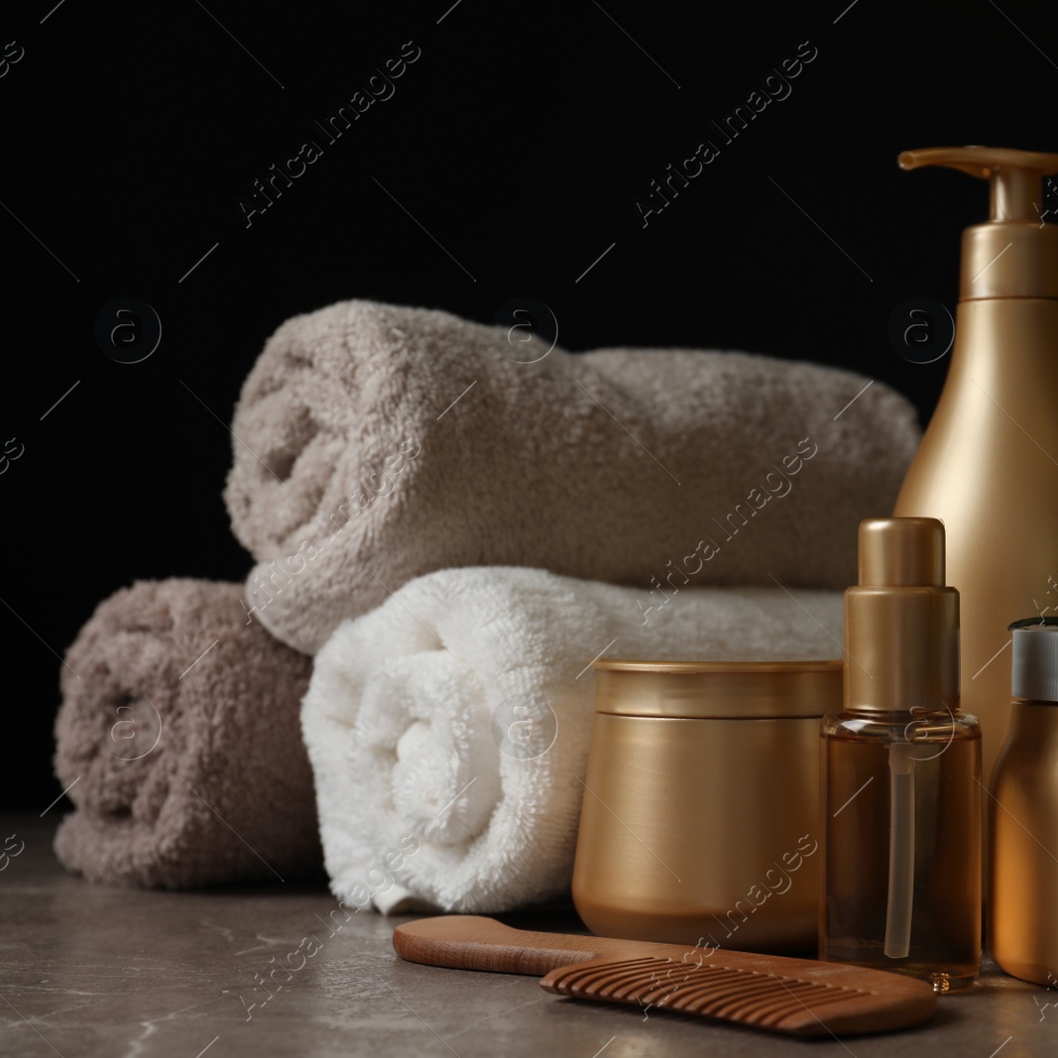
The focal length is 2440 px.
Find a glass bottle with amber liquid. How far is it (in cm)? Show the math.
Location: (904, 769)
Opposite edges: (897, 519), (910, 976)
Size in the image = sqrt((910 - 897)^2 + (976 - 519)^2) = 457 px
Actual size: about 11.3 cm
Depth = focal length * actual size / size in the image = 2440 * 11.3 / 457 = 60.3 cm
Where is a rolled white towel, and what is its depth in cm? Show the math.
Location: (498, 724)
Opposite edges: (322, 824), (836, 595)
Size in the image = sqrt((836 - 322)^2 + (824 - 595)^2) = 563 px
Actual size: about 16.1 cm
Depth = focal length * actual size / size in the image = 2440 * 16.1 / 563 = 69.8 cm
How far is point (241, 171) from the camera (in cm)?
92.8
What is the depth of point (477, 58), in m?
0.940
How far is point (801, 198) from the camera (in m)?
0.964
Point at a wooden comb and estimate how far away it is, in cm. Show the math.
Location: (679, 978)
Opposite edges: (394, 935), (931, 1010)
Size in the image = sqrt((931 - 394)^2 + (1010 - 935)^2) = 542 px
Actual size: about 13.1 cm
Depth = focal length * actual size / size in the image = 2440 * 13.1 / 542 = 59.0 cm
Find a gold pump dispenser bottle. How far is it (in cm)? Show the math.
Location: (1008, 433)
Opposite edges: (984, 865), (1002, 148)
Size in the image = sqrt((1002 - 984)^2 + (865 - 148)^2) = 717 px
Actual size: about 19.7 cm
Depth = focal length * actual size / size in the image = 2440 * 19.7 / 717 = 67.0 cm
